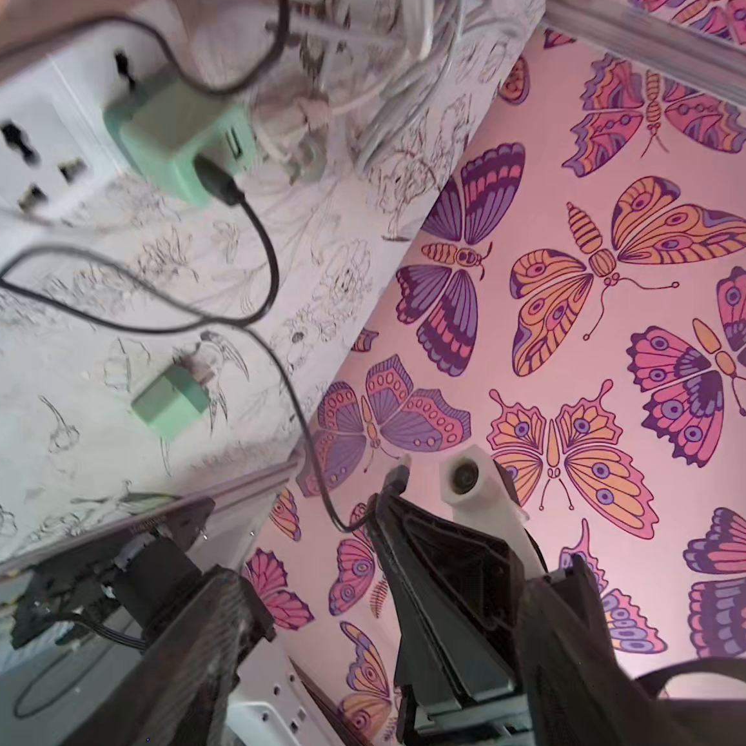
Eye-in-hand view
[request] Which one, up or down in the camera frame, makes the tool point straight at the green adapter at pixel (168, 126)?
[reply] up
